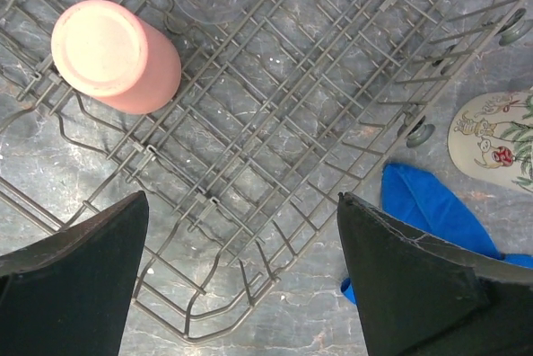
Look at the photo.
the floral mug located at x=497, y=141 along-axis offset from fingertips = 147 millimeters.
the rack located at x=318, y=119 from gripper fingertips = 256 millimeters.
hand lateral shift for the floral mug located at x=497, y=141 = Right 247 millimeters.
